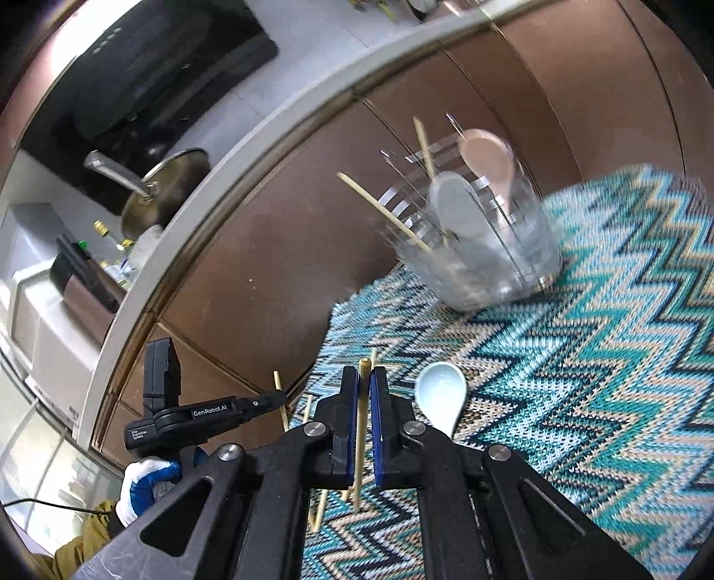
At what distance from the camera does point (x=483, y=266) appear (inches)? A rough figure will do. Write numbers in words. nine inches
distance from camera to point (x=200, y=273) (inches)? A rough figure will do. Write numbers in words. seventeen inches
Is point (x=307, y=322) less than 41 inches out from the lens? yes
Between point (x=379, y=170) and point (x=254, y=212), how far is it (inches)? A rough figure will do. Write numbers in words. ten inches
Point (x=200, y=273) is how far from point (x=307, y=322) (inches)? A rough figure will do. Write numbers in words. nine inches
